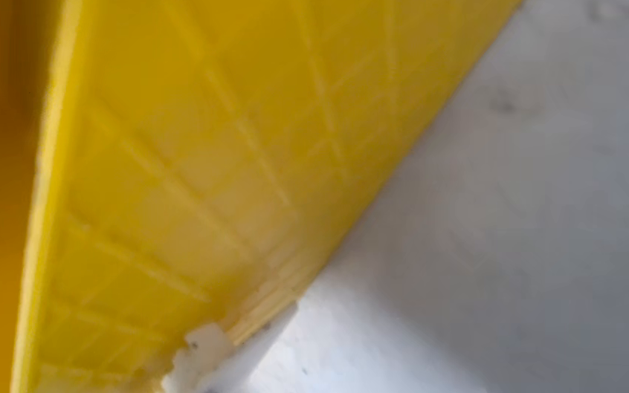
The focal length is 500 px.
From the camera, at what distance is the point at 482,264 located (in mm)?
97

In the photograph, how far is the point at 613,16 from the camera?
78 mm

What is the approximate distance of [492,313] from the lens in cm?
9.8

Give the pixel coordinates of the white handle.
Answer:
(200,349)

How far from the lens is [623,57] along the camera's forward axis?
7.8 centimetres

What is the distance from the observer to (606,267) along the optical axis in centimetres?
8.6

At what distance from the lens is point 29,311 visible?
0.054 meters

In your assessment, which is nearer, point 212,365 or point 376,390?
point 212,365

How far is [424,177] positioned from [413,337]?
0.030 metres

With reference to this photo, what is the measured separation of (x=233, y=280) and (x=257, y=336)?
0.107ft

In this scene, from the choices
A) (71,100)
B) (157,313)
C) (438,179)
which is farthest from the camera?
(438,179)

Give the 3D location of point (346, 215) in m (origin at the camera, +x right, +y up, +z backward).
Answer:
(0.005, -0.003, -0.103)

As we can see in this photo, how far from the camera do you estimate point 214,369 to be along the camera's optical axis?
0.307ft

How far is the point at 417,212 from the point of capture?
103mm

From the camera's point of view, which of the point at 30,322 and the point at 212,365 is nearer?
the point at 30,322

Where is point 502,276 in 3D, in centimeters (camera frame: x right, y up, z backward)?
(2.9, -1.2, -9.6)

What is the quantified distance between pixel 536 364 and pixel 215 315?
52mm
